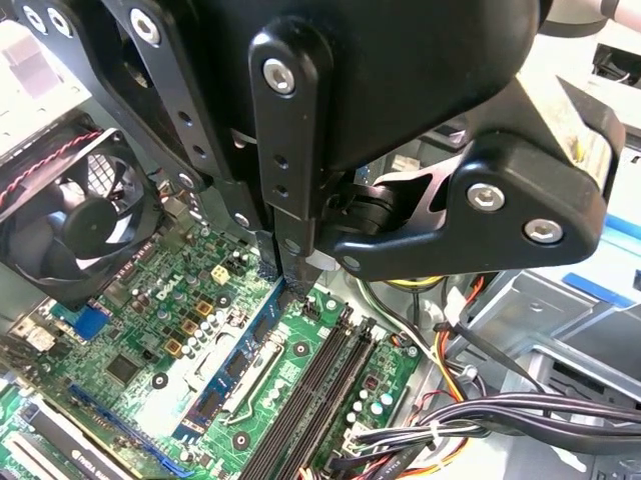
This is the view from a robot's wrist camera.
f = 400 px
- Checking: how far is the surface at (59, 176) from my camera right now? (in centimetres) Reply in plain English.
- Relative to the camera, the surface at (59, 176) sits at a depth of 20.7 cm.
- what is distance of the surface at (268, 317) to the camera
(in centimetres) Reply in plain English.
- In camera coordinates, the surface at (268, 317) has a depth of 16.9 cm.
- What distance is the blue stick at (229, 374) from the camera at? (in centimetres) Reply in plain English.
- In camera coordinates, the blue stick at (229, 374) has a depth of 16.5 cm.
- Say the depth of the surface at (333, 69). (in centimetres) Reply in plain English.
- The surface at (333, 69) lies at roughly 6.6 cm from the camera.
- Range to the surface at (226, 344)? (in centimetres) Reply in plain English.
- The camera sees the surface at (226, 344) at a depth of 29.7 cm.
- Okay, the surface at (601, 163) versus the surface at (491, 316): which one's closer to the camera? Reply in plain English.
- Of the surface at (601, 163) and the surface at (491, 316), the shallower in depth is the surface at (601, 163).
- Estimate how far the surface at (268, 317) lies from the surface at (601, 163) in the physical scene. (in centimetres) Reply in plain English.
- The surface at (268, 317) lies at a distance from the surface at (601, 163) of about 12.9 cm.
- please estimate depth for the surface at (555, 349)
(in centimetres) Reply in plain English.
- The surface at (555, 349) lies at roughly 21.0 cm from the camera.
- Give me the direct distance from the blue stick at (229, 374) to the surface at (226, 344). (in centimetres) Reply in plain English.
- The 3D distance between the blue stick at (229, 374) and the surface at (226, 344) comes to 13.8 cm.
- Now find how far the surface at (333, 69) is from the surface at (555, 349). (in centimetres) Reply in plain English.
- The surface at (555, 349) and the surface at (333, 69) sit about 20.8 cm from each other.
